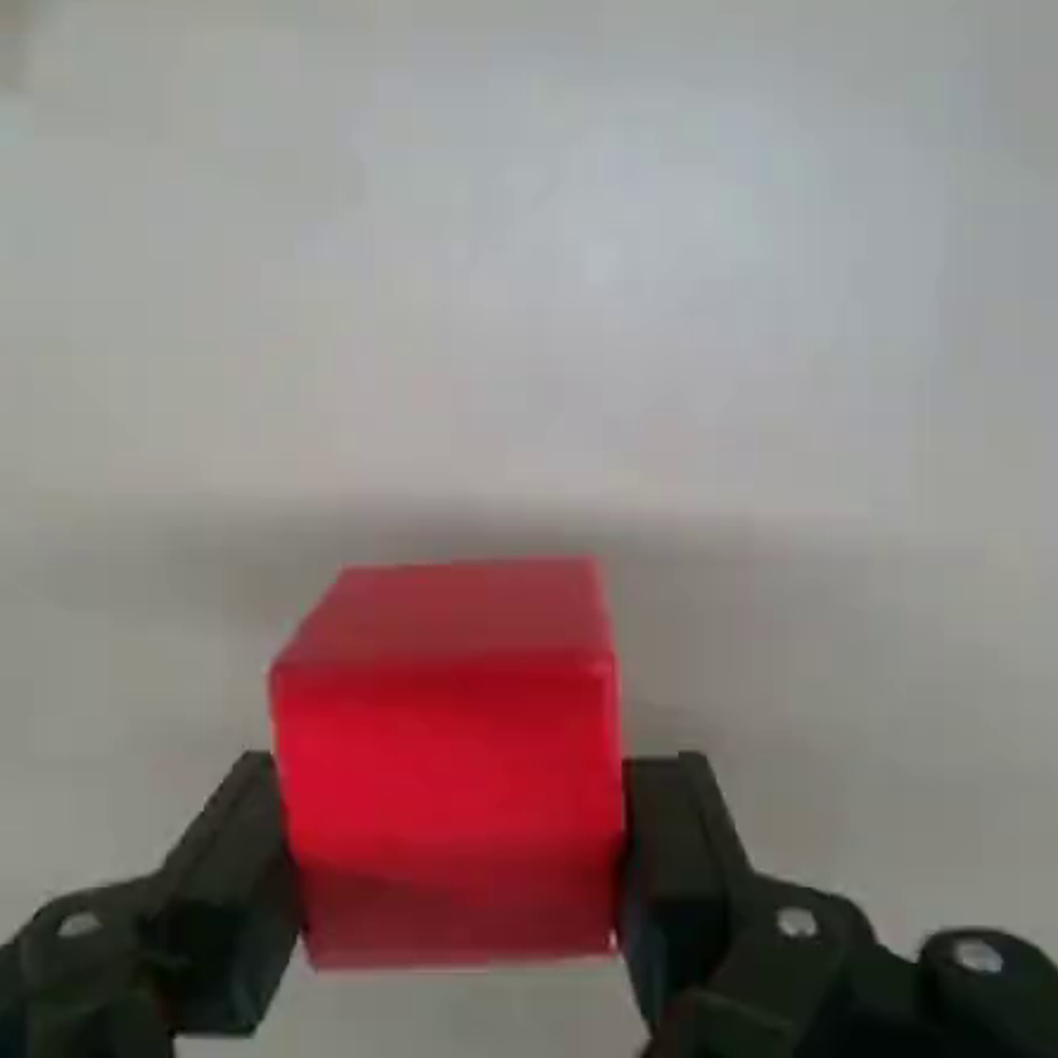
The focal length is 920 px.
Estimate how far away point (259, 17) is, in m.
0.22
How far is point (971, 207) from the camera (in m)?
0.22
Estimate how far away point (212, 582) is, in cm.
23.3
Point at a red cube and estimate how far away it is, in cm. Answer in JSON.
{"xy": [444, 691], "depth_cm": 11.3}
